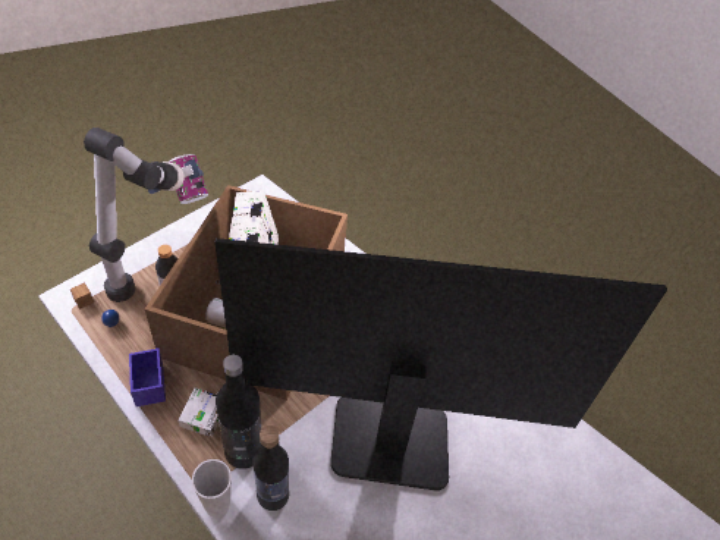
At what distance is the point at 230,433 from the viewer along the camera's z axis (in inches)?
42.07

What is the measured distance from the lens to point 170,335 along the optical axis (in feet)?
4.024

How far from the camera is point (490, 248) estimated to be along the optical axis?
8.236 ft

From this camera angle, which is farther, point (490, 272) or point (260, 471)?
point (260, 471)

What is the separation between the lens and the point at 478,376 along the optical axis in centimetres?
103.9

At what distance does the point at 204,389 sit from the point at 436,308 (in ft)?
1.935

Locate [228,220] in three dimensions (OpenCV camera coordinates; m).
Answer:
(-0.324, -0.120, 1.484)

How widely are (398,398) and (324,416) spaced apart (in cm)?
25.3

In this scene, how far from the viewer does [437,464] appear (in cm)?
120.7

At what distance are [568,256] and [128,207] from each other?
1794 mm

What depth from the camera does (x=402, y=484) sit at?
46.36 inches

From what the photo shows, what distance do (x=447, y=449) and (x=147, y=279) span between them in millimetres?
782

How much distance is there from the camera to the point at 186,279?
1.330 meters

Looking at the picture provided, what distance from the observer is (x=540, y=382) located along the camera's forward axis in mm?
1036

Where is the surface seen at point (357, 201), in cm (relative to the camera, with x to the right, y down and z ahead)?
(-1.6, -29.2, 263.8)

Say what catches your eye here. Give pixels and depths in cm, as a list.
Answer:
- box (200, 413): 120.6 cm
- bottle (238, 416): 102.8 cm
- bin (147, 377): 127.3 cm
